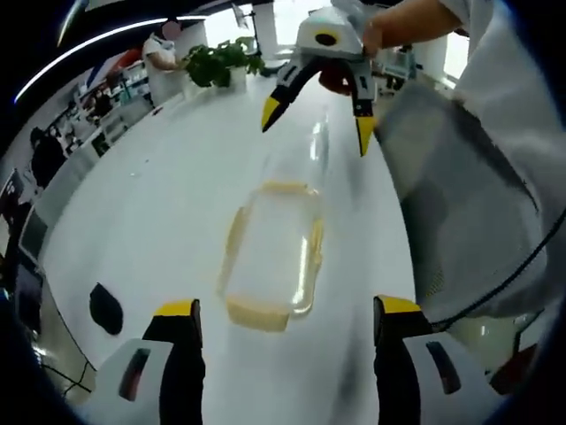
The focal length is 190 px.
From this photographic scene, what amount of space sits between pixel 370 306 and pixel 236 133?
0.45 metres

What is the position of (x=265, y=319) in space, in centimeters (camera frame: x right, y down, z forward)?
(-2.3, 11.2, 17.6)

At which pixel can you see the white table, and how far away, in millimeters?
(159, 204), 295 millimeters

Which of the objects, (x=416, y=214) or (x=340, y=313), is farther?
(x=416, y=214)

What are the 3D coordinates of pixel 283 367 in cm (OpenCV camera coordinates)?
(-0.4, 15.5, 14.1)

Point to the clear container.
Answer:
(270, 256)

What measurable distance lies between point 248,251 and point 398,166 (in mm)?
323

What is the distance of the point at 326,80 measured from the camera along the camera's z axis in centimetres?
22.4

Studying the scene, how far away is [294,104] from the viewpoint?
1.694 feet

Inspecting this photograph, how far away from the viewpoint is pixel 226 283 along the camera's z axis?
0.663 feet

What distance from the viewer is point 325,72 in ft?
0.70

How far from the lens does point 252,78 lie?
87.8 centimetres

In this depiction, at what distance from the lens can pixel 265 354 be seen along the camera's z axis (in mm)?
151

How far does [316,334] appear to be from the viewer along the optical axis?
6.39 inches

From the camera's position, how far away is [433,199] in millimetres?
218

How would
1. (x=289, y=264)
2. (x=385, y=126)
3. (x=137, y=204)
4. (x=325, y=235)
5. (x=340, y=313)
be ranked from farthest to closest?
(x=385, y=126), (x=137, y=204), (x=325, y=235), (x=289, y=264), (x=340, y=313)

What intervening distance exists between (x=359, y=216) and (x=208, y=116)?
574 millimetres

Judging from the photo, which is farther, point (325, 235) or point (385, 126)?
point (385, 126)

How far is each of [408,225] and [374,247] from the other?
9.6 centimetres
